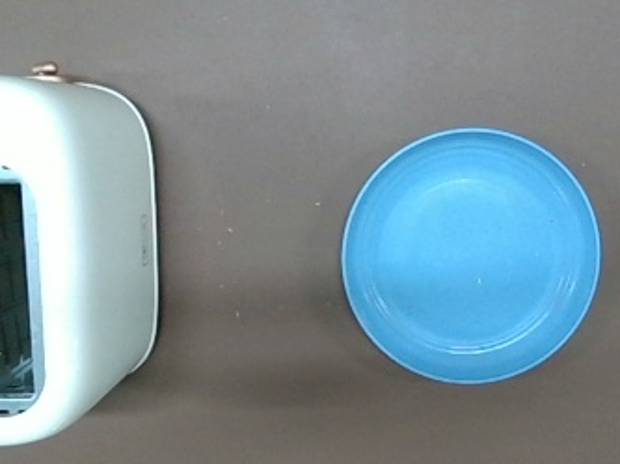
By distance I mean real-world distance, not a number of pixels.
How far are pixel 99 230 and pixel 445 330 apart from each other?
0.278 m

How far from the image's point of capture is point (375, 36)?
55.6 cm

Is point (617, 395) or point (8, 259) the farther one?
point (617, 395)

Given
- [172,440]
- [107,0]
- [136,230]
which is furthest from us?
[172,440]

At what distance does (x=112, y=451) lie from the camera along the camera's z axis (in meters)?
0.617

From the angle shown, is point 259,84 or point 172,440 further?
point 172,440

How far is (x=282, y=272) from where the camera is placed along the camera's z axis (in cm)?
58.6

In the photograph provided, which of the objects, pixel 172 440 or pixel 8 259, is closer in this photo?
pixel 8 259

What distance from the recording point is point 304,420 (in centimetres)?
60.1

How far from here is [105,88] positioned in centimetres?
57.3

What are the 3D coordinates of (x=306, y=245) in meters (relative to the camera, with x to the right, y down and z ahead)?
(-0.002, 0.010, 0.582)

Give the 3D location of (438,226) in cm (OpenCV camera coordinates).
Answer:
(10.2, -0.4, 56.7)

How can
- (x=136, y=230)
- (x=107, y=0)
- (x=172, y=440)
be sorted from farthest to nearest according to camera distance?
1. (x=172, y=440)
2. (x=107, y=0)
3. (x=136, y=230)

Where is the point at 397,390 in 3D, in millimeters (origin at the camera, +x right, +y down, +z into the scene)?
(72, 130, 592)

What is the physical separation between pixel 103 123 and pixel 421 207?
24.4 centimetres

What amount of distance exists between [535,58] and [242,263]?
0.282 meters

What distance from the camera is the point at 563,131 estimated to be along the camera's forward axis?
0.555 m

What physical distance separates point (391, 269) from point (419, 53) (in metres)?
0.171

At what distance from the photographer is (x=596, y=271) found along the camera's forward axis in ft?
1.787

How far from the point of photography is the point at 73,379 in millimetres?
442

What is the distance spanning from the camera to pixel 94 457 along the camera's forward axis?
2.031 feet

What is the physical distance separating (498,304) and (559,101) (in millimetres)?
168

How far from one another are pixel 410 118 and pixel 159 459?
0.350 meters
